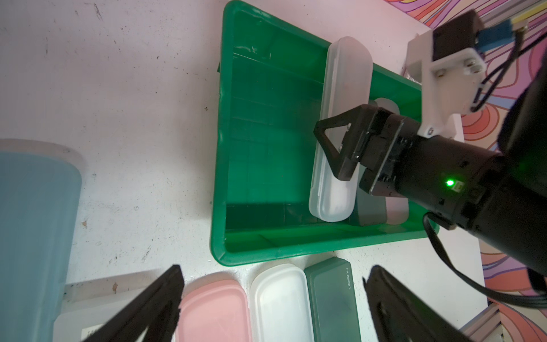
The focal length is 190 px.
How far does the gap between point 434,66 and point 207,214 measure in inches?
10.15

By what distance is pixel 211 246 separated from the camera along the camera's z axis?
164 mm

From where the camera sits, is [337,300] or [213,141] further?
[337,300]

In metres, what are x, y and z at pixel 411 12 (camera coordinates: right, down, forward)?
(0.360, -0.382, 0.501)

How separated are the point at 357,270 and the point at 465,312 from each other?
1.239 feet

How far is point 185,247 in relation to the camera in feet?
0.69

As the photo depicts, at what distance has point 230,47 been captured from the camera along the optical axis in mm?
190

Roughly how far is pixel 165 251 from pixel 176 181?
0.07 m

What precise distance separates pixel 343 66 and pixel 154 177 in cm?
24.6

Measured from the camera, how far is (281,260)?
10.18 inches

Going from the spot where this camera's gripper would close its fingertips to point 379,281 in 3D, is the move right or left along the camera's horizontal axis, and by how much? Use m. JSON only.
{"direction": "right", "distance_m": 0.045}

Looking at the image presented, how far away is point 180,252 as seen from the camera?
0.21 metres

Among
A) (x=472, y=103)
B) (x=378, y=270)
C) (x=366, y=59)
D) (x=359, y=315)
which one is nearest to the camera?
(x=378, y=270)

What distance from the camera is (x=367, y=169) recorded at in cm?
17.2

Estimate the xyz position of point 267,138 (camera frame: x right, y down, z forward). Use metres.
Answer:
(-0.010, -0.038, 0.264)

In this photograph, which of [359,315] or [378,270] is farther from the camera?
[359,315]

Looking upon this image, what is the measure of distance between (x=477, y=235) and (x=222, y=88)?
22.5 centimetres

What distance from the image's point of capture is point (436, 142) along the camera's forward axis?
6.20 inches

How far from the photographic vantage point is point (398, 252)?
0.36 m

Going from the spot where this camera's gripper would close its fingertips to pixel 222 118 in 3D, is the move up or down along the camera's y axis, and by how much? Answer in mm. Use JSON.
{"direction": "up", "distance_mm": 94}

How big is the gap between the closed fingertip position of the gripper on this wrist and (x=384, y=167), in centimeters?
12.5

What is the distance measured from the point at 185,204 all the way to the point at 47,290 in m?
0.11

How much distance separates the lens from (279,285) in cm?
25.1

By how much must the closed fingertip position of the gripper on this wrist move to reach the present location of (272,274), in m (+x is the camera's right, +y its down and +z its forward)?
(-0.003, 0.072, 0.140)

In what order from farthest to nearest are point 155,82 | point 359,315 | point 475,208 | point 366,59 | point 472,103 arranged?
point 359,315 → point 366,59 → point 155,82 → point 472,103 → point 475,208

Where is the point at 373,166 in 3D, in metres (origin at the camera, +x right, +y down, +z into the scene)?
(0.086, -0.001, 0.166)

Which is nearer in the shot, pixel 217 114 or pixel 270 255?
pixel 270 255
